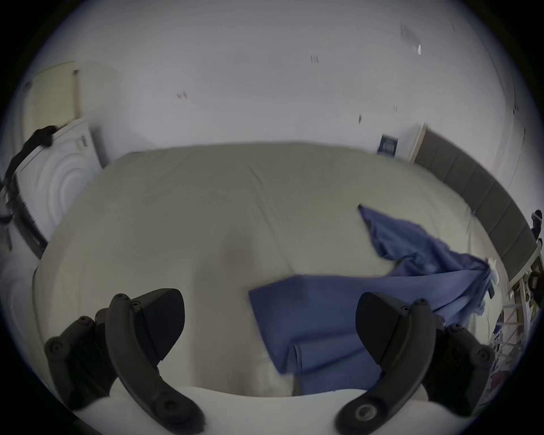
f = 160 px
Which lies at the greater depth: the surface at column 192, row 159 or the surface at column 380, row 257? surface at column 192, row 159
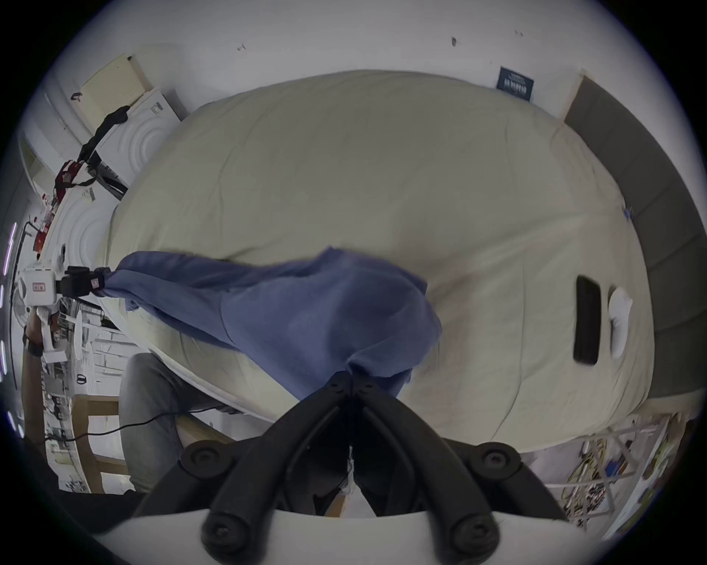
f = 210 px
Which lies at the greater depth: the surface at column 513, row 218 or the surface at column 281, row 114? surface at column 281, row 114
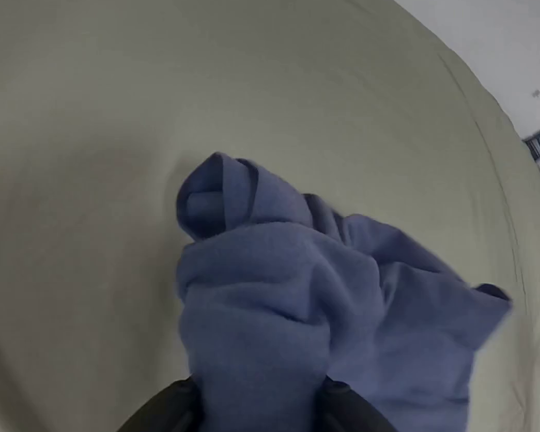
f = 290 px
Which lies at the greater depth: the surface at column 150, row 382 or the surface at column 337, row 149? surface at column 337, row 149
